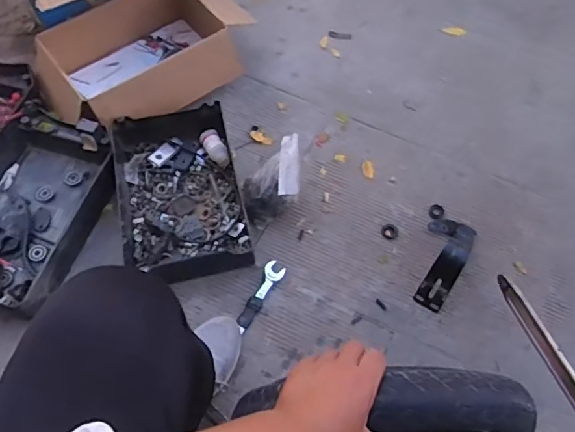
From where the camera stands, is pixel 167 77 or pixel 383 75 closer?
pixel 167 77

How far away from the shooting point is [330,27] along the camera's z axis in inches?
48.16

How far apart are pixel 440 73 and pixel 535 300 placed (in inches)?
21.96

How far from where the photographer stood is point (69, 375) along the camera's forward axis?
38.3 cm

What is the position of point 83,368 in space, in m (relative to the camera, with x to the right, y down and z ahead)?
(-0.152, 0.114, 0.386)

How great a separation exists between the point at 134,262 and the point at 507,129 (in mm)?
800

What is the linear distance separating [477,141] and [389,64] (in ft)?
0.901

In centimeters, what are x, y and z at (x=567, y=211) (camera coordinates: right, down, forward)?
(54.8, -0.8, 95.8)

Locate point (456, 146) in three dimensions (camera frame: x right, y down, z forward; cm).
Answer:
(33.9, -14.0, 99.6)

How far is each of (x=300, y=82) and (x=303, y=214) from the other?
1.109 ft

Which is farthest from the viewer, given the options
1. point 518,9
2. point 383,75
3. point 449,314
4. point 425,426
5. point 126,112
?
point 518,9

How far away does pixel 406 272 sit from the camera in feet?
2.956

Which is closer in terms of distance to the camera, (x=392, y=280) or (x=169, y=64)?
(x=392, y=280)

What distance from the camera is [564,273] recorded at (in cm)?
92.3

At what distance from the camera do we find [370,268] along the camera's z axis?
35.84 inches

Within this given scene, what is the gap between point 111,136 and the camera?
95.7 centimetres

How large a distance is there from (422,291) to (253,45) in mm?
692

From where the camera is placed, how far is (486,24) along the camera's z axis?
123.9 centimetres

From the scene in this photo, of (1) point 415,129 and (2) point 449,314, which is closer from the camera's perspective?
(2) point 449,314

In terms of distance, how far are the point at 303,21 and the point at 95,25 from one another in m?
0.474

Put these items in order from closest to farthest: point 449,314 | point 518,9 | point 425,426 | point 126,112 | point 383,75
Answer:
point 425,426
point 449,314
point 126,112
point 383,75
point 518,9

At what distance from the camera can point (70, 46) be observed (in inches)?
42.81

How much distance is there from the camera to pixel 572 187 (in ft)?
3.241
